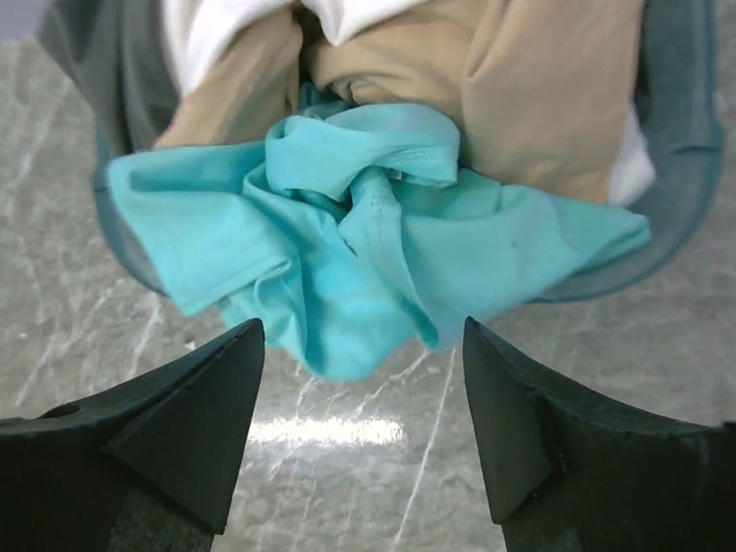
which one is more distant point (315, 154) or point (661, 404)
It would be point (661, 404).
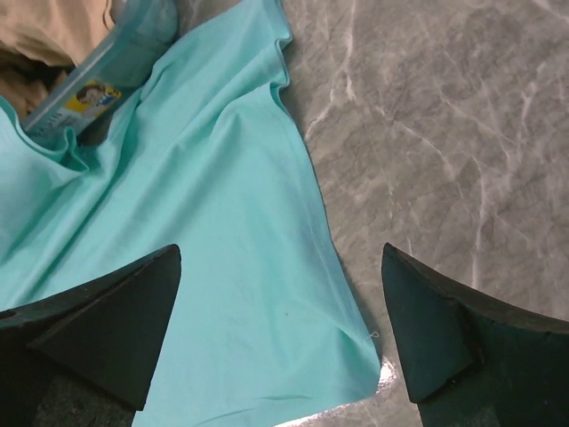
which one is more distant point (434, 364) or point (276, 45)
It would be point (276, 45).
